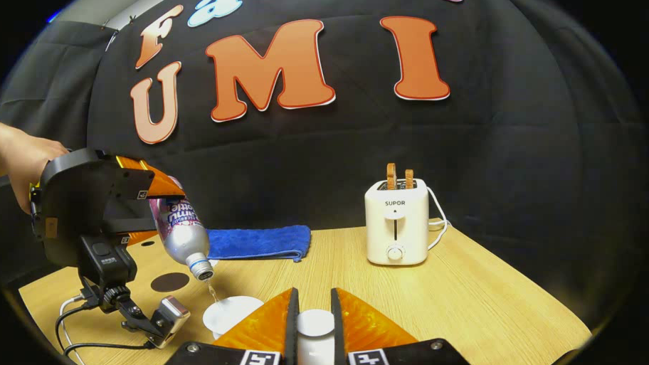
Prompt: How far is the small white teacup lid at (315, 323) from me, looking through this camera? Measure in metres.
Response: 0.102 m

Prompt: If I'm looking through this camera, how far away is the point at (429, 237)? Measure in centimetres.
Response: 47.9 cm

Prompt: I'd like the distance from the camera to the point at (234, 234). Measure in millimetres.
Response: 597 mm

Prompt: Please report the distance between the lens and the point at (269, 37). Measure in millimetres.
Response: 504 mm

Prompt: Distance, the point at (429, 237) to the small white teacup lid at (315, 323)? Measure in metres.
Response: 0.456 m

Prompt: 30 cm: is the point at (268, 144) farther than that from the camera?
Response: Yes

